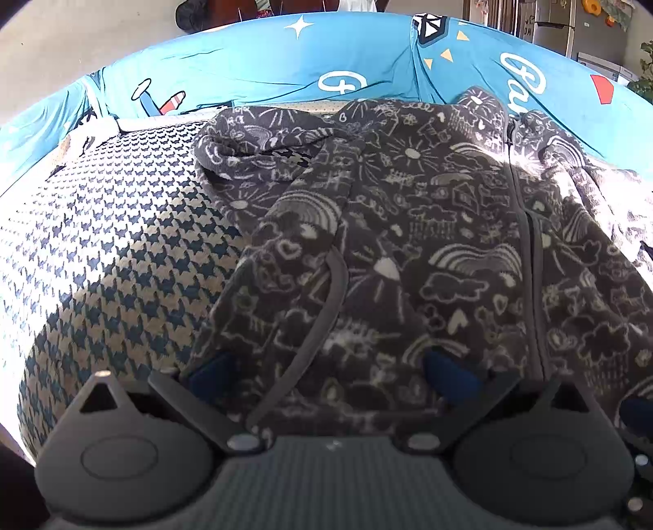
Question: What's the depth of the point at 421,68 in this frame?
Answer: roughly 0.363m

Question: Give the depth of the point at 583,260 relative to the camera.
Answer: roughly 0.189m

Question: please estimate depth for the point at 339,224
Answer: roughly 0.190m

